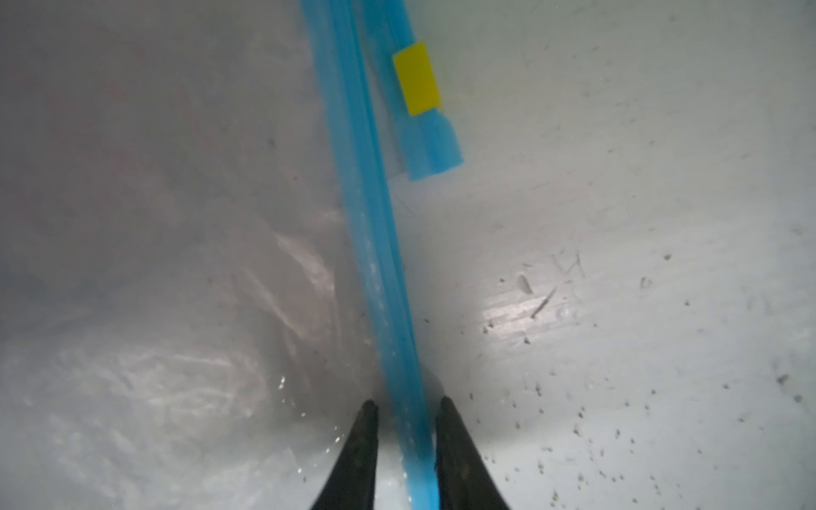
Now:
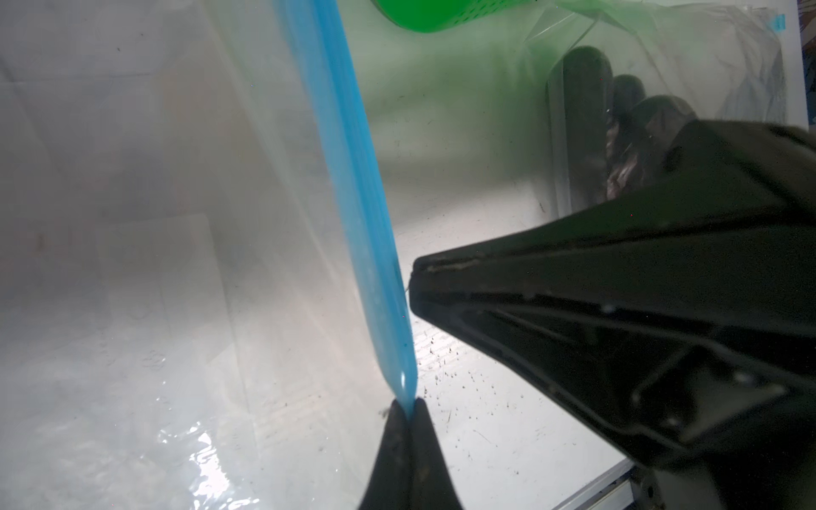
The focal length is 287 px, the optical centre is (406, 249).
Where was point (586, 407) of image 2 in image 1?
moved
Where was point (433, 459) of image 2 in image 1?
on the gripper
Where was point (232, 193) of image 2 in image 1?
[183, 93]
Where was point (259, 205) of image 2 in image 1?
[237, 119]
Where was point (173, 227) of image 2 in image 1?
[90, 166]
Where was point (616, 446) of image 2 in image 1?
moved
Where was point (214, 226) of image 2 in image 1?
[159, 166]
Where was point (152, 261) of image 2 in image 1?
[69, 229]
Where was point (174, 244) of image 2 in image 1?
[98, 199]
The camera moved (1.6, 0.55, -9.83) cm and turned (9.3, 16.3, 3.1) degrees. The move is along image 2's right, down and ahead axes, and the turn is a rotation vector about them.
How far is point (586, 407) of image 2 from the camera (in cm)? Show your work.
In image 1: it moved, so can't triangulate
Depth by eye: about 7.8 cm
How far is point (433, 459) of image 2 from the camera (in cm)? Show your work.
In image 1: it moves with the camera, so can't triangulate
Depth by eye: about 6.9 cm
